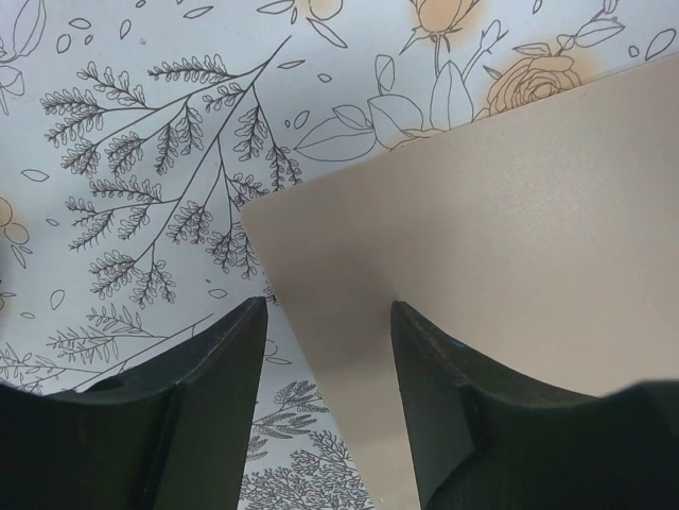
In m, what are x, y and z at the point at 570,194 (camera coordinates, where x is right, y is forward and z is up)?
(0.075, 0.129, 0.020)

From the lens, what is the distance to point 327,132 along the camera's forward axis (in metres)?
0.13

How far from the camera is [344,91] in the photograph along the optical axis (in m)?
0.12

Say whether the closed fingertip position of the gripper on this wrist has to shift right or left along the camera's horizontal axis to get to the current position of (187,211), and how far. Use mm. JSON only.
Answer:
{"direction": "left", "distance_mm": 49}

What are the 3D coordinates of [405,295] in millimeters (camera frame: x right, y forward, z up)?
(27, 150, -13)

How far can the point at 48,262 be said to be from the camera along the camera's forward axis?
162mm

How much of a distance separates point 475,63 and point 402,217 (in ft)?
0.16

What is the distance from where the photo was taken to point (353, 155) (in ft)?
0.43

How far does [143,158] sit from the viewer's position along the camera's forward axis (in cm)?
14.1

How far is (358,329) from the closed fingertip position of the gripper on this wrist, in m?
0.02

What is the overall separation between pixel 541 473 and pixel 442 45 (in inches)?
4.33

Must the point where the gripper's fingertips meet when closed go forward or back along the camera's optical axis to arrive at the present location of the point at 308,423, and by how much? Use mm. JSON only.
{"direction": "forward", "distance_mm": 30}

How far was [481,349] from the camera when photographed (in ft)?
0.51

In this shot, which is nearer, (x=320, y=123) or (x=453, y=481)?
(x=453, y=481)

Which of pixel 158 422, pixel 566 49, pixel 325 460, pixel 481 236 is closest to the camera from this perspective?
pixel 158 422

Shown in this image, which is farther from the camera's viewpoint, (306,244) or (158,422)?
(306,244)

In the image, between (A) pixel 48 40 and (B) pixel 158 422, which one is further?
(A) pixel 48 40

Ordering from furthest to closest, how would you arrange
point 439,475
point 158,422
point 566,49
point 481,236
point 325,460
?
point 325,460 > point 481,236 > point 566,49 > point 439,475 > point 158,422

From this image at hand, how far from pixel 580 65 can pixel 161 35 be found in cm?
12.3

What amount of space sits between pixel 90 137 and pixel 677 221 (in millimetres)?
192

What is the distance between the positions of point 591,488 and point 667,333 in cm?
13.7

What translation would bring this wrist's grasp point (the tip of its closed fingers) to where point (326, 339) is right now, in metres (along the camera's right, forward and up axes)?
(-0.001, 0.012, -0.013)

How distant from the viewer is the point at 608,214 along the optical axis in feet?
0.43

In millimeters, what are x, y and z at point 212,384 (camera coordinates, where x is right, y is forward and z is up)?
(-24, 85, -26)

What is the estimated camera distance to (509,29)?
0.11 metres

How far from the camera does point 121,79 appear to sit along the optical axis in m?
0.13

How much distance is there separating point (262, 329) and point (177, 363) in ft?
0.19
